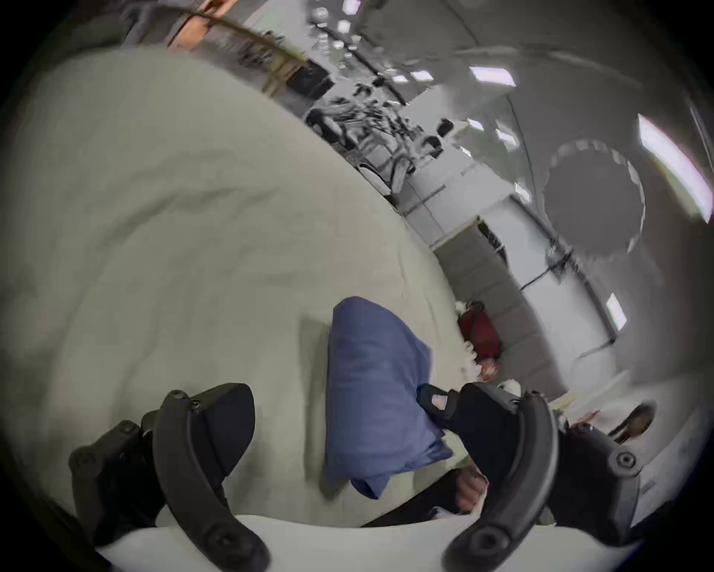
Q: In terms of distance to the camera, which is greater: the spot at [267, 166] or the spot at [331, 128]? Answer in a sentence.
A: The spot at [331, 128] is farther.
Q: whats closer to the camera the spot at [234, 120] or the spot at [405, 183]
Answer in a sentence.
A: It looks like the spot at [234, 120] is nearer.
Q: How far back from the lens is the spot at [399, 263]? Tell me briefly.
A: Depth: 52.7 cm.
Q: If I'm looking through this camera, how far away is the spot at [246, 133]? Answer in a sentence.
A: The camera is 26.1 cm from the spot at [246, 133].
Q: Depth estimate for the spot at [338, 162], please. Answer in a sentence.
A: It's roughly 61.5 cm from the lens.
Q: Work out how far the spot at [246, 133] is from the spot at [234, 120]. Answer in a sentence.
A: The distance is about 4.5 cm.
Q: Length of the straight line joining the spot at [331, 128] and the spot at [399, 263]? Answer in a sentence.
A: My estimate is 344.3 cm.
